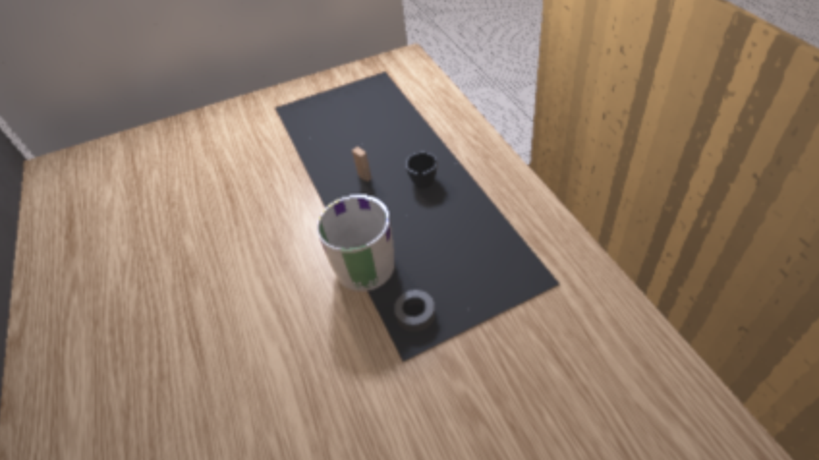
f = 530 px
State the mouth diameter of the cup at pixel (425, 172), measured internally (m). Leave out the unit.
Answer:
0.048
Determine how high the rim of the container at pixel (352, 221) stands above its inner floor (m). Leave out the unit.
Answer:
0.092
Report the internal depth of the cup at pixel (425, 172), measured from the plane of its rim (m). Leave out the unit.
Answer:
0.039
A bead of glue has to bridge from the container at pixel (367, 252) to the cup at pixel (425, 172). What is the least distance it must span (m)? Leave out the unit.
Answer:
0.119
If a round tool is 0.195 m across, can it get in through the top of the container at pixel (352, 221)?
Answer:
no
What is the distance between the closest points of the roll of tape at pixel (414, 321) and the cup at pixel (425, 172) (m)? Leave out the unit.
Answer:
0.205
